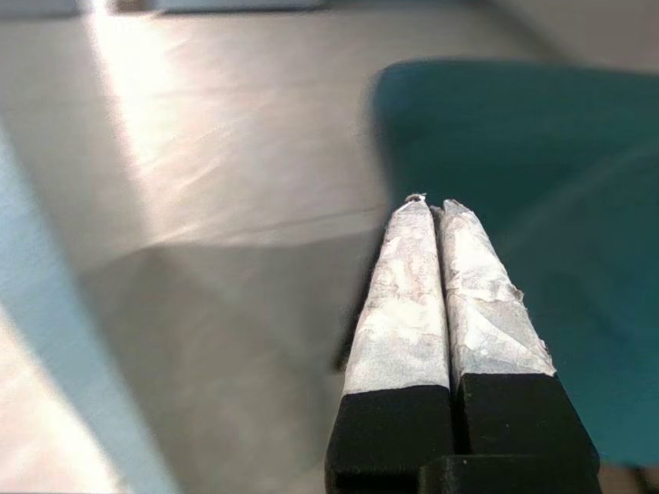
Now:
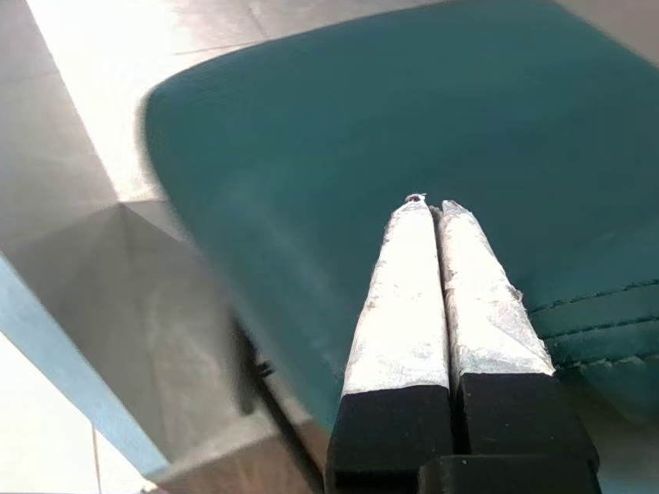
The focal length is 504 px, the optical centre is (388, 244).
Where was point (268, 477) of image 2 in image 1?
out of view
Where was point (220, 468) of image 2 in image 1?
out of view
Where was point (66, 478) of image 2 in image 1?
out of view
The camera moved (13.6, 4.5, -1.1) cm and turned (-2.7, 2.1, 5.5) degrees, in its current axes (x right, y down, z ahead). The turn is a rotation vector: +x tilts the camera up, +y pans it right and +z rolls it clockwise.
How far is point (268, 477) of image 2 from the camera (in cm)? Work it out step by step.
In image 1: out of view, so can't triangulate
Depth: about 77.2 cm
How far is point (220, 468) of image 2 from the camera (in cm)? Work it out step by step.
In image 1: out of view, so can't triangulate
Depth: about 77.3 cm
